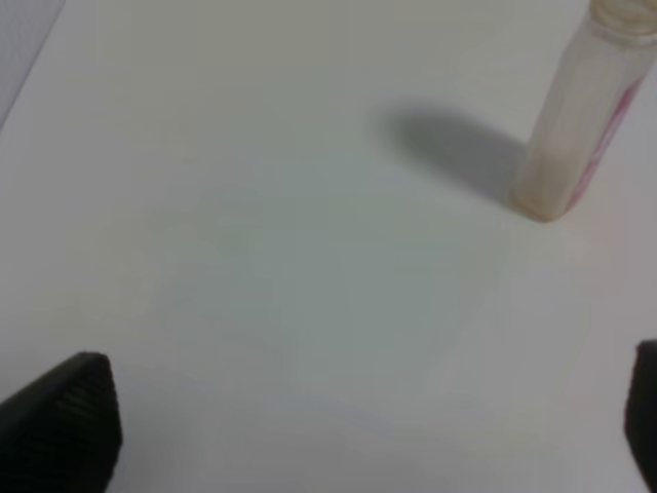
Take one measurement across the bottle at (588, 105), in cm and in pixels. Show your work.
Actual span ~ 4.2 cm
Edges: (552, 86), (621, 122)
Span in pixels = sqrt((621 - 552)**2 + (122 - 86)**2) = 78 px
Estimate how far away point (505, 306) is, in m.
0.36
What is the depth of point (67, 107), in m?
0.45
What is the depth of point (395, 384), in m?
0.33
